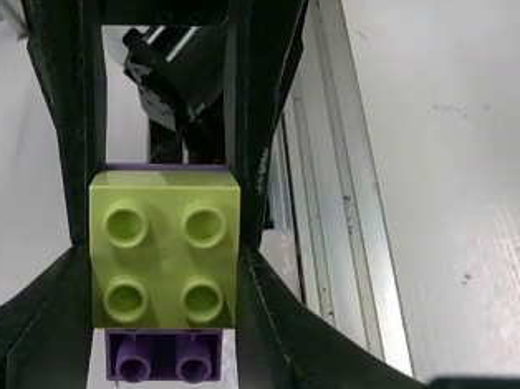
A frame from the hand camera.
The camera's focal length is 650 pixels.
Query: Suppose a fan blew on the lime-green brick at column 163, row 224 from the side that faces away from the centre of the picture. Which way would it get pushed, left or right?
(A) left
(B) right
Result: (B)
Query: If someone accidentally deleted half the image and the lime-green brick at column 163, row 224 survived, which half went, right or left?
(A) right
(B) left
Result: (A)
